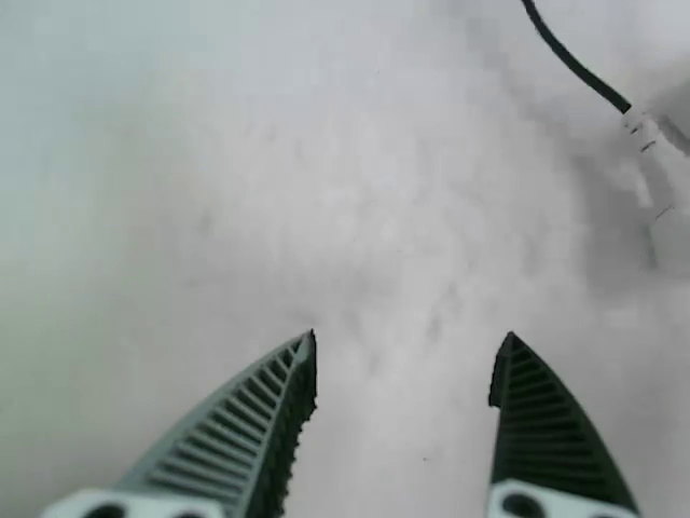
**Question:** Depth of the spot at pixel (336, 393) from the viewer? Give it in cm. Number only.
**Answer:** 17

**Question:** Depth reading at the spot at pixel (413, 56)? Give it in cm. Number only.
**Answer:** 20

**Question:** So how far is the spot at pixel (155, 62) from the spot at pixel (336, 393)? Give it in cm. Number only.
**Answer:** 16

**Question:** Between the spot at pixel (554, 69) and the spot at pixel (413, 56), how far is it? Give it in cm. Number only.
**Answer:** 5

**Question:** Compute the depth of the spot at pixel (661, 56) in camera coordinates. Give it in cm. Number only.
**Answer:** 18

**Question:** If I'm looking through this camera, how far away is the spot at pixel (456, 212)? Give it in cm. Number only.
**Answer:** 18

**Question:** Guess how far the spot at pixel (591, 341) is from the lens. Give it in cm. Number only.
**Answer:** 17

